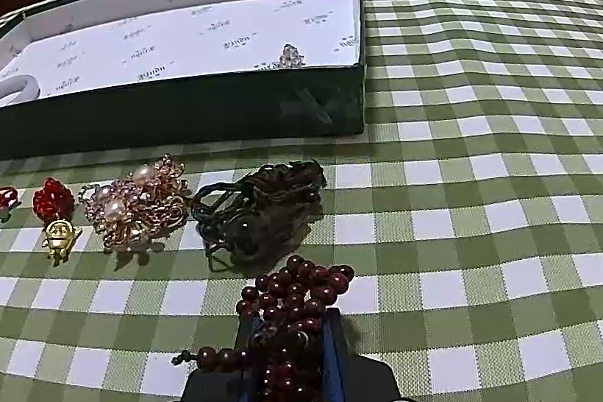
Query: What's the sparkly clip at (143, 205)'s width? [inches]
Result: roughly 1.6 inches
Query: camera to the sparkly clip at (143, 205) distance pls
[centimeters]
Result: Its depth is about 17.0 centimeters.
